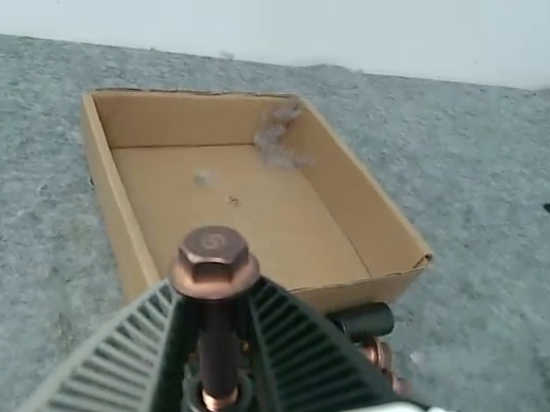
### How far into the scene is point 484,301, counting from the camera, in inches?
13.1 inches

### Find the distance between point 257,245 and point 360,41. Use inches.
14.9 inches

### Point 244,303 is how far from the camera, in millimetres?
110 millimetres

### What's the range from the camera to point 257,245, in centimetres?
31.8 centimetres

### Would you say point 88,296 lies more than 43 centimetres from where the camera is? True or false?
false

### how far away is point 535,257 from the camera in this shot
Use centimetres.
39.3 centimetres

